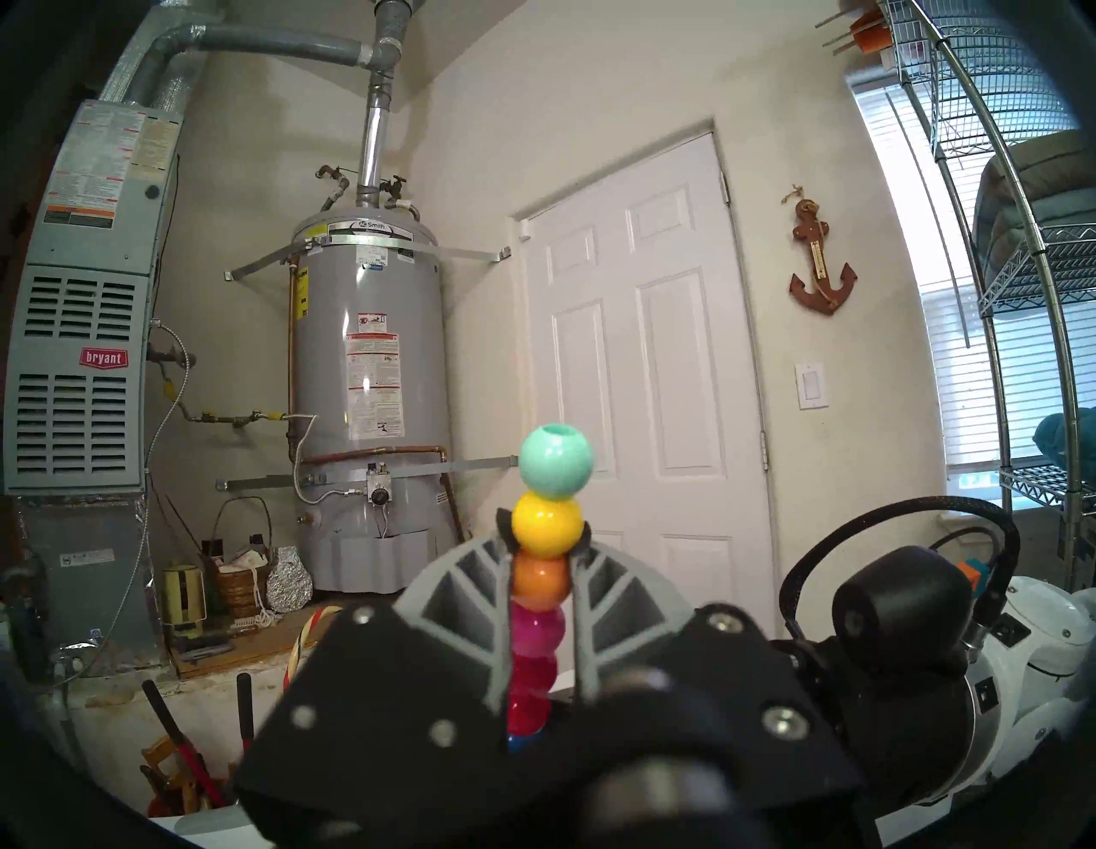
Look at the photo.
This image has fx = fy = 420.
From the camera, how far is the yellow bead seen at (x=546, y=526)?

9.2 cm

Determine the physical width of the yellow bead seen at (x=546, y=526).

1.6 cm

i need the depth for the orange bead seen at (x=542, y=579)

9.9 cm

